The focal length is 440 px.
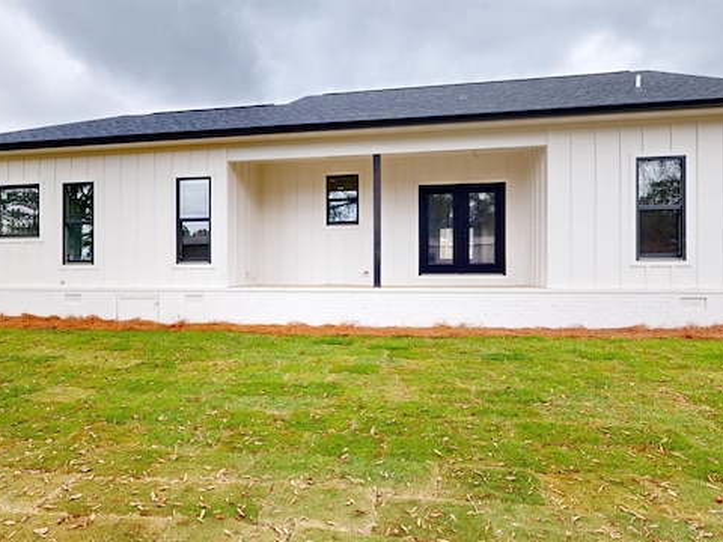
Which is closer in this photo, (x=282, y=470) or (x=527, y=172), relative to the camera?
(x=282, y=470)

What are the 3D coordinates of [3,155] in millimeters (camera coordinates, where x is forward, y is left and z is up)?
(8549, 7091, 2285)

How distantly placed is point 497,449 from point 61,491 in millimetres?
2555

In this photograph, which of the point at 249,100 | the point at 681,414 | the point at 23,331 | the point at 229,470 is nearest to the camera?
the point at 229,470

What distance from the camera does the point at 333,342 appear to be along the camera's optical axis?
20.8ft

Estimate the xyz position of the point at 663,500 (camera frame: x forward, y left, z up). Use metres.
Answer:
(2.30, -1.52, -1.16)

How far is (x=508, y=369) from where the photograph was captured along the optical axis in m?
4.84

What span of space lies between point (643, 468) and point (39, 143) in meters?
10.1

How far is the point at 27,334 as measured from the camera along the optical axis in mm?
6818

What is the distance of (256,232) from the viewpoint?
953 centimetres

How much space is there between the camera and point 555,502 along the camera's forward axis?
7.46 feet

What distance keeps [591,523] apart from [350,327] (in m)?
5.57

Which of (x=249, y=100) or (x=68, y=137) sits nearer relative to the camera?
(x=68, y=137)

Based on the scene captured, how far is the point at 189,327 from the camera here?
24.9 ft

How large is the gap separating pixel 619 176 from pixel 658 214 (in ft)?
2.86

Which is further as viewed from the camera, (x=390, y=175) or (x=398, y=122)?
(x=390, y=175)

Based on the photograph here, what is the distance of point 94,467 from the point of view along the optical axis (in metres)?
2.62

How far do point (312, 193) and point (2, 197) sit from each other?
20.6 feet

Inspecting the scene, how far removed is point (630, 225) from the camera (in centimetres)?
722

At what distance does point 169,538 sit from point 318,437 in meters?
1.25

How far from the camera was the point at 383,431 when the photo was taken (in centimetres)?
318

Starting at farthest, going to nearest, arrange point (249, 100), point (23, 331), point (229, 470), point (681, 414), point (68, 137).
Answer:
point (249, 100)
point (68, 137)
point (23, 331)
point (681, 414)
point (229, 470)

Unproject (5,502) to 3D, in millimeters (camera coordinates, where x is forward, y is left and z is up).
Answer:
(2235, 1845, -1195)
